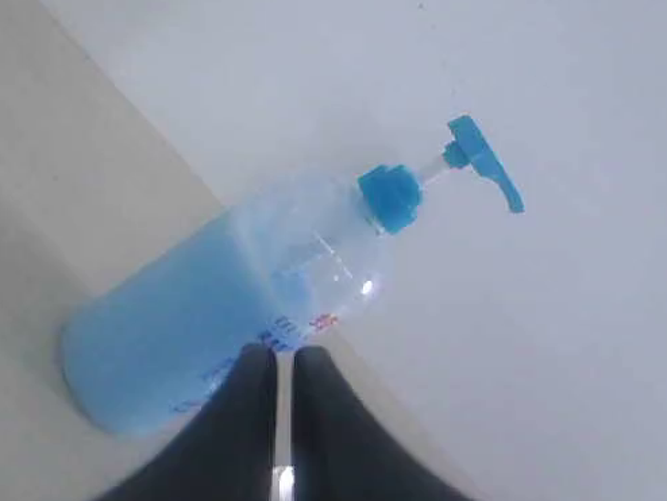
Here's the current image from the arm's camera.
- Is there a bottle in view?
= yep
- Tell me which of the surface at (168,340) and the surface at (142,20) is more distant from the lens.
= surface at (142,20)
